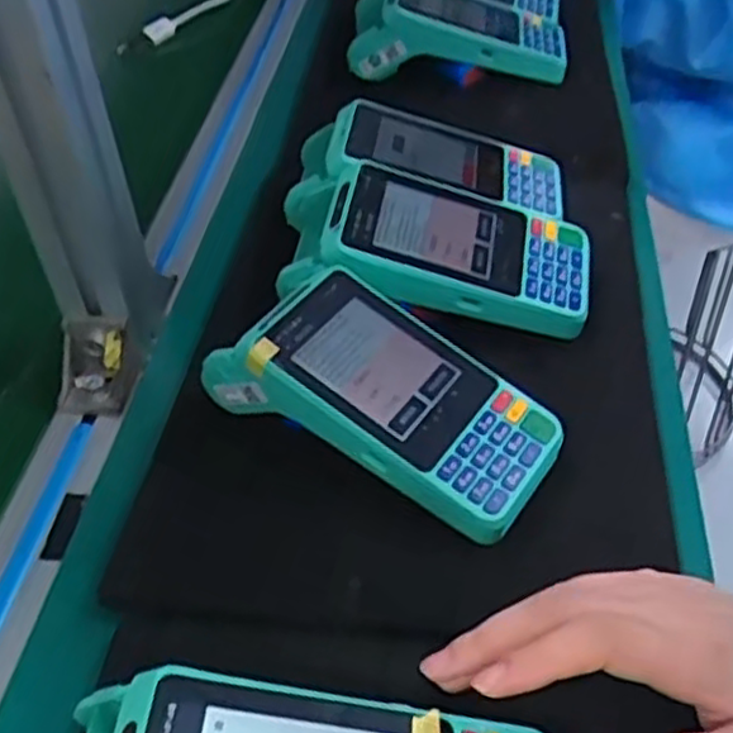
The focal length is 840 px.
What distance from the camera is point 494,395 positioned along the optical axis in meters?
0.407

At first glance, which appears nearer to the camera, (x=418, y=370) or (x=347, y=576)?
(x=347, y=576)

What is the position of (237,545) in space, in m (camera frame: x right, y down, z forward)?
(-0.059, 0.082, 0.385)

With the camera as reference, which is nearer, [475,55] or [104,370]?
[104,370]

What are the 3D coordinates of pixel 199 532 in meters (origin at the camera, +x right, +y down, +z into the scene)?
(-0.079, 0.078, 0.396)

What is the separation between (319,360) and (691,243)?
0.824 meters

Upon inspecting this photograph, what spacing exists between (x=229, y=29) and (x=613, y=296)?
23.12 inches

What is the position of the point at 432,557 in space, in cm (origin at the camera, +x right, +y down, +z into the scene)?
(3.0, 8.6, 37.6)

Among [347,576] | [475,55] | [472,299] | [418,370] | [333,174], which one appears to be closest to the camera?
[347,576]

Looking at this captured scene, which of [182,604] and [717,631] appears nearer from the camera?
[717,631]

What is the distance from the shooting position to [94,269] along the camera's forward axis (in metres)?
0.455

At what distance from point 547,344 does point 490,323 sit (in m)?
0.034

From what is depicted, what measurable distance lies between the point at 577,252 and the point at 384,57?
12.41 inches

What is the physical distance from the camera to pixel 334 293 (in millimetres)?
428

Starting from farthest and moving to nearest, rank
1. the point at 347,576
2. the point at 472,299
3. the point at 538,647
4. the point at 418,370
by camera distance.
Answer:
the point at 472,299, the point at 418,370, the point at 347,576, the point at 538,647

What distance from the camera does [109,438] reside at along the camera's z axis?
46.5 centimetres

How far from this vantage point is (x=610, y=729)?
304 mm

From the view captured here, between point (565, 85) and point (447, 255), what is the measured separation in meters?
0.320

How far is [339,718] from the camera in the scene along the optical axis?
28.2cm

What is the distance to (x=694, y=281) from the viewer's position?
47.26 inches

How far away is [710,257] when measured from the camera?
1134mm

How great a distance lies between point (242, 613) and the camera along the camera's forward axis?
0.362 metres

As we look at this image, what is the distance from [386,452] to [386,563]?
5.0 cm
